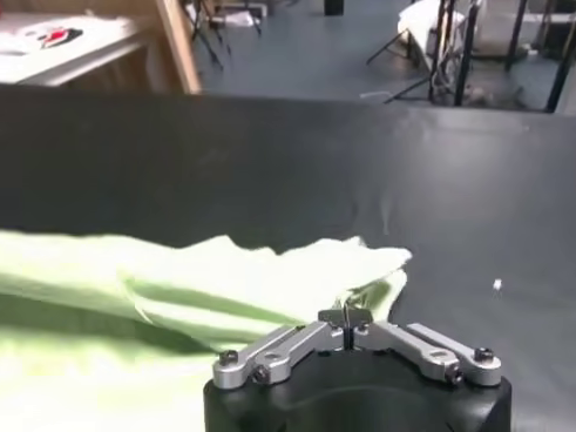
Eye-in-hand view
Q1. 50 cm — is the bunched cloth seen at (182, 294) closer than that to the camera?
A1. yes

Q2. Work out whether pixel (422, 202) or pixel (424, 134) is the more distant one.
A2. pixel (424, 134)

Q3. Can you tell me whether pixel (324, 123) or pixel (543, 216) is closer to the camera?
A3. pixel (543, 216)

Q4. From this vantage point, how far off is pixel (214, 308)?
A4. 26.0 cm

